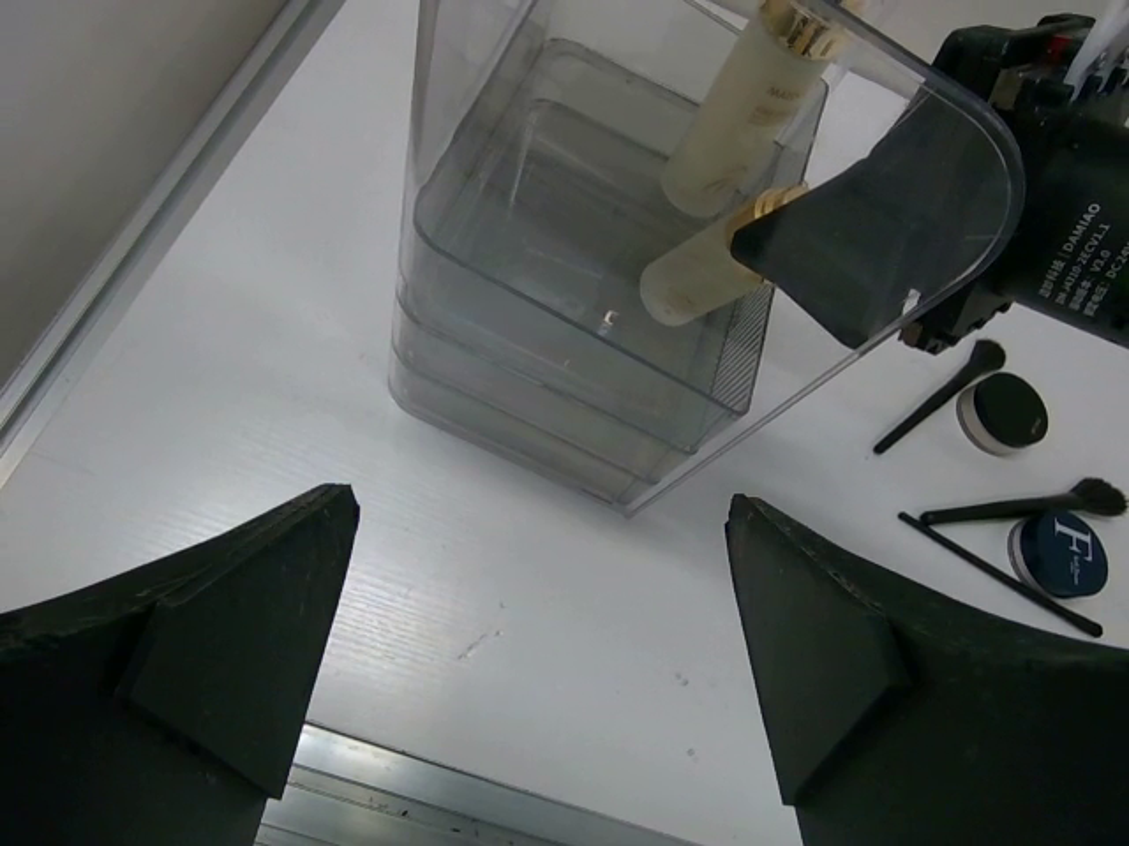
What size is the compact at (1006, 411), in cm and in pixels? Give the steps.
Physical size ≈ 6.7 cm
Endpoints: (966, 432), (1038, 396)
Size in pixels = √((1038 − 966)² + (432 − 396)²) = 80 px
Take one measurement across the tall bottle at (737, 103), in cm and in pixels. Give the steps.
Physical size ≈ 4.1 cm
Endpoints: (710, 88), (780, 129)
Size in pixels = √((780 − 710)² + (129 − 88)²) = 81 px
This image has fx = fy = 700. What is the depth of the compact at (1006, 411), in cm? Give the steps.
Depth = focal length × physical size / size in pixels = 700 × 6.7 / 80 = 58.6 cm
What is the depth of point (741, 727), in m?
0.42
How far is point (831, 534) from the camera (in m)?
0.48
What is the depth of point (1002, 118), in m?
0.19
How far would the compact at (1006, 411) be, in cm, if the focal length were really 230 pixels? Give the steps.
Depth = focal length × physical size / size in pixels = 230 × 6.7 / 80 = 19.3 cm
